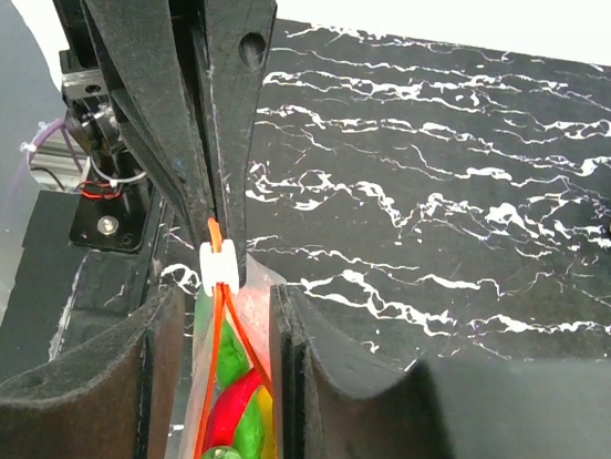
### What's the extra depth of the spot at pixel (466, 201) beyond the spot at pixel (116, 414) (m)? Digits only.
0.470

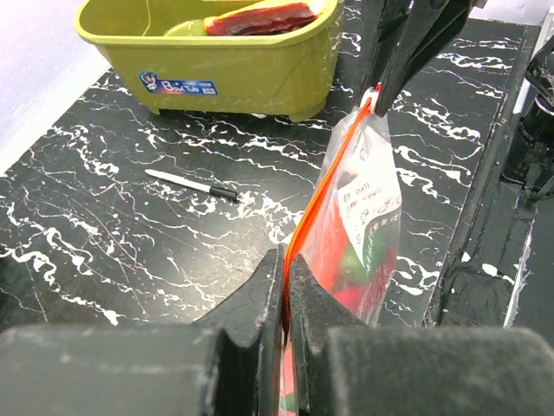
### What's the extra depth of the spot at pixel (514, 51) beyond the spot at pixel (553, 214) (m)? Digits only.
0.151

